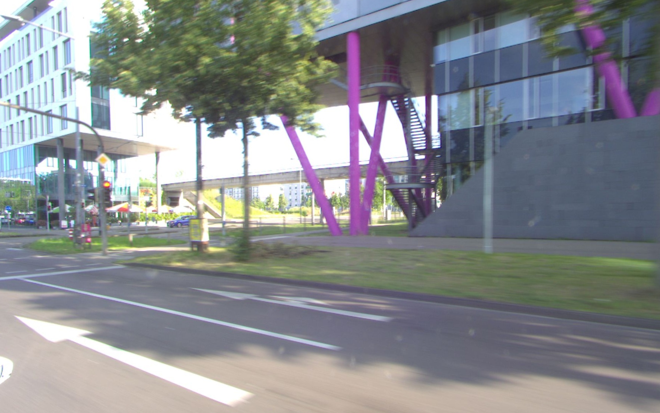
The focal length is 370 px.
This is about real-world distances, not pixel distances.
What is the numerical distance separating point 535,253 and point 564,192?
542cm

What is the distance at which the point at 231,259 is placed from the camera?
39.6 feet

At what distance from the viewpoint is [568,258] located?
10803mm

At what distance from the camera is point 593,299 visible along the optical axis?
635 cm

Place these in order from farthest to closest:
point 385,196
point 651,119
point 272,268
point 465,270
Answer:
point 385,196
point 651,119
point 272,268
point 465,270

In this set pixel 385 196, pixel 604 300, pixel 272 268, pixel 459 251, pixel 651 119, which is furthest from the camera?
pixel 385 196

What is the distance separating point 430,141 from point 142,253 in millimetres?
21824

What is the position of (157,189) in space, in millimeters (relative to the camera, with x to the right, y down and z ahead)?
(-31510, -2865, 67320)

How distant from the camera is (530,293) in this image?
6.79m

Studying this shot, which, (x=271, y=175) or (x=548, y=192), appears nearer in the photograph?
(x=548, y=192)

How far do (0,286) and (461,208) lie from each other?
17.6 meters

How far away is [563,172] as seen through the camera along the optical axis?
16.1 meters

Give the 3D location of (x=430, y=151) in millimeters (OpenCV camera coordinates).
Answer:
(8119, -4273, 29607)

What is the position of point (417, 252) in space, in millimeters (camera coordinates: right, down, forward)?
(3160, 1571, 13002)

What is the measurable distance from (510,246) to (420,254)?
14.7 feet

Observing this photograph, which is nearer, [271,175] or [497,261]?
[497,261]

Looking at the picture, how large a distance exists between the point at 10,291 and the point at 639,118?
21.2 metres

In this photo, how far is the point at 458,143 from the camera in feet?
69.1

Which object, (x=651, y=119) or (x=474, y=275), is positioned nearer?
(x=474, y=275)

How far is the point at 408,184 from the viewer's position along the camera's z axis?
75.7ft

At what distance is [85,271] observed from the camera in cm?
1099

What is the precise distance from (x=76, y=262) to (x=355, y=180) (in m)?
14.3

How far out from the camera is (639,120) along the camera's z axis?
14.7 m
